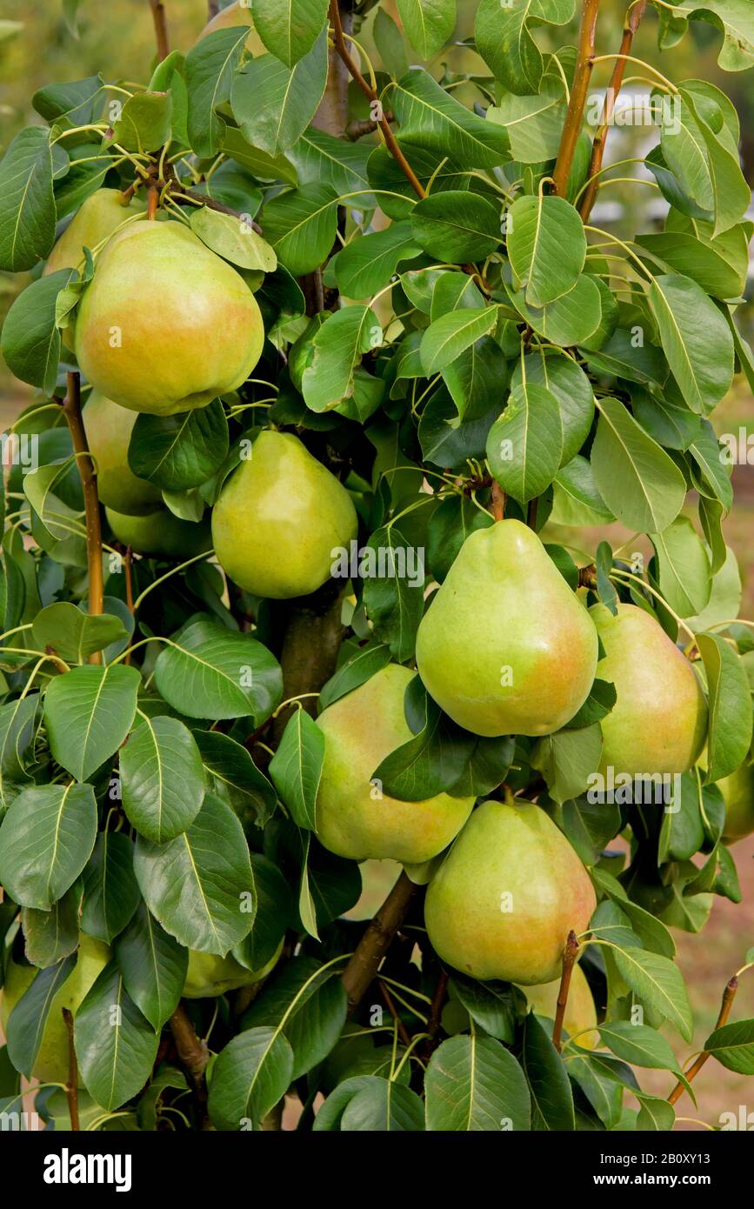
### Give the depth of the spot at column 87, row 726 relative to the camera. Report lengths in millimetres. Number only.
833

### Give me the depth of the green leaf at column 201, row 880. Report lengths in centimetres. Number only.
86.1

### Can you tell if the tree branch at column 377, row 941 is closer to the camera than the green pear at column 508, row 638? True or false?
false

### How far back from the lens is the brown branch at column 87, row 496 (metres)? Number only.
0.943

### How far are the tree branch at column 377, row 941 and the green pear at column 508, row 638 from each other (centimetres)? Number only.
21.2

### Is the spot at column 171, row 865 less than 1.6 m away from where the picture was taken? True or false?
true

